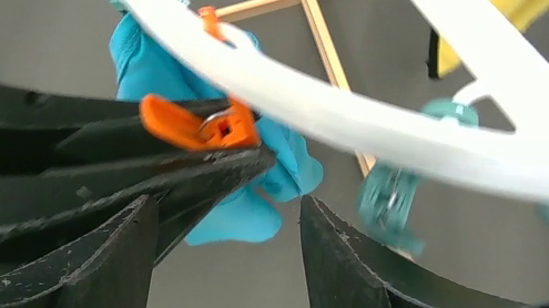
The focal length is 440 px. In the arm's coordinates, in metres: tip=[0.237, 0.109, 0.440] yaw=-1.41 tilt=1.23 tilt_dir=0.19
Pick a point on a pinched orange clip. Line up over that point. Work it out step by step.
Pinched orange clip: at (194, 123)
Going straight down, the gripper lands at: (261, 276)
Gap right in the picture ≈ -0.012 m
Gap up in the picture ≈ 0.028 m
Picture right, in the arm's axes = (cos(yaw), sin(yaw)) = (cos(-1.41), sin(-1.41)) = (0.160, -0.987)
Picture up, in the arm's axes = (-sin(yaw), cos(yaw)) = (0.987, 0.160)
Move = gap right × picture right + gap up × picture up = -0.012 × (0.160, -0.987) + 0.028 × (0.987, 0.160) = (0.026, 0.016) m
Goal = tip + move = (0.237, 0.109) + (0.026, 0.016) = (0.263, 0.125) m
Distance to move = √(0.026² + 0.016²) = 0.031 m
Lined up already (within 0.02 m)? 0.031 ≥ 0.02, so no
